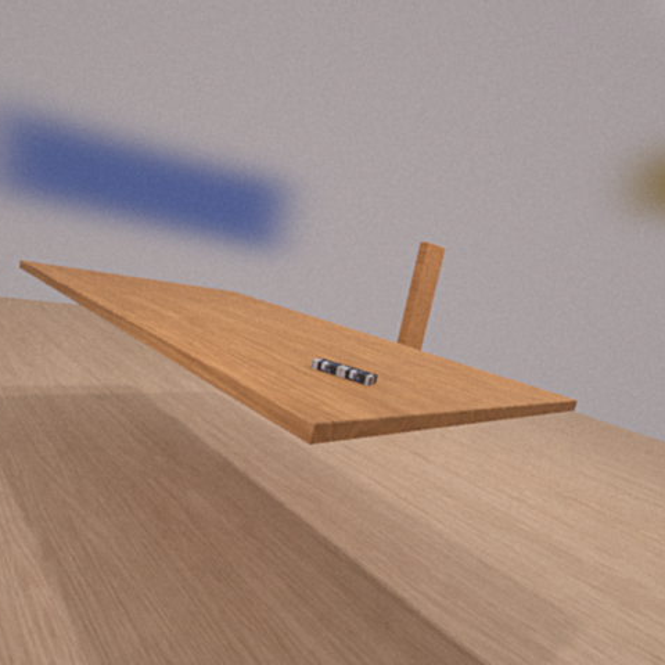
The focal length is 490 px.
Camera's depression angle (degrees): 7°
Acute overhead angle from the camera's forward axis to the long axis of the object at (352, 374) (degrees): 66°
